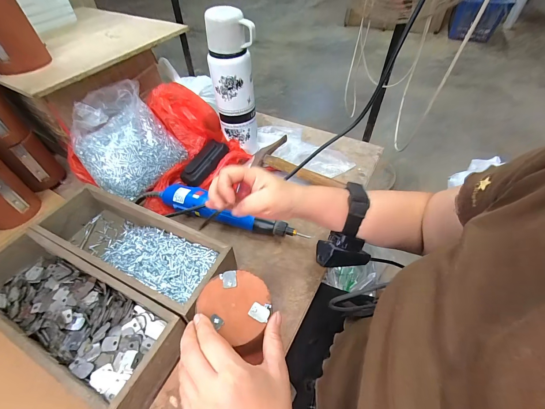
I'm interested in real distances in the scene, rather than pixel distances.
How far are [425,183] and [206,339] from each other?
1.833m

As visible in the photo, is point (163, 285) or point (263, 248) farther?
point (263, 248)

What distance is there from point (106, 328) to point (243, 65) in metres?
0.431

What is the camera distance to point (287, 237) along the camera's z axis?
443mm

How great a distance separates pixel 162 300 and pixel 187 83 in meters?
0.510

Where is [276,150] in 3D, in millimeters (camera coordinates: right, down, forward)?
(9, -119, 589)

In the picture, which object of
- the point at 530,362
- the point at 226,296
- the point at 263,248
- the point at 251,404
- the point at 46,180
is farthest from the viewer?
the point at 46,180

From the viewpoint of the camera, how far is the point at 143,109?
499mm

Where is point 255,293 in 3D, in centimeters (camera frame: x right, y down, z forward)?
(-1.8, 9.5, 28.4)

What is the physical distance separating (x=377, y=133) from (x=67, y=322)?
2.570 meters

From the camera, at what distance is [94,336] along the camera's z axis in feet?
0.974

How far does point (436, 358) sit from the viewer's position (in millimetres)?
163

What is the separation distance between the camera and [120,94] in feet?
1.616

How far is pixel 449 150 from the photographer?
199.2 centimetres

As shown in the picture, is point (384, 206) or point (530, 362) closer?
point (530, 362)

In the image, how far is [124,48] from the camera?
468 mm

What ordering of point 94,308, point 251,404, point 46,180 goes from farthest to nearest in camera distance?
point 46,180
point 94,308
point 251,404

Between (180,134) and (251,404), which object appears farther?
(180,134)

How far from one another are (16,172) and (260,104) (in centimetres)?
194.6

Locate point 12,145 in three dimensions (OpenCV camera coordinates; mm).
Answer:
(-429, -98, 441)

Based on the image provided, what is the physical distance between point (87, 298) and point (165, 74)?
0.528 metres

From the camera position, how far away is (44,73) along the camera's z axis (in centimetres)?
39.8

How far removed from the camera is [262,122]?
0.696 metres
